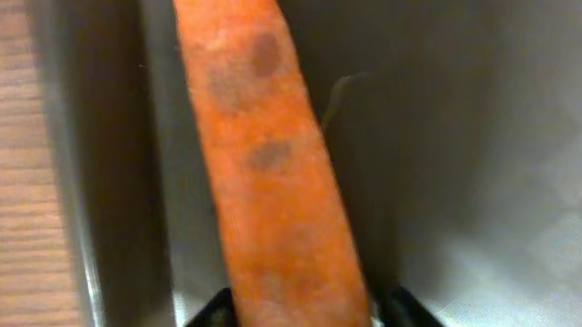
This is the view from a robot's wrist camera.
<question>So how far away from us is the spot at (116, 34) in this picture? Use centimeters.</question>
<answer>approx. 9.0 cm</answer>
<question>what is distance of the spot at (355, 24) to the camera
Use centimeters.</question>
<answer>approx. 8.4 cm</answer>
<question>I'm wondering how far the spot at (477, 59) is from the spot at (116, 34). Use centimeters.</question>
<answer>approx. 7.7 cm</answer>
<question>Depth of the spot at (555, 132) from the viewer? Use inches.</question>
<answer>approx. 3.3 in</answer>
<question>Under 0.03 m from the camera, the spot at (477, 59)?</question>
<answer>no</answer>
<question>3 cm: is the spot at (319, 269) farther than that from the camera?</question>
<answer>yes</answer>
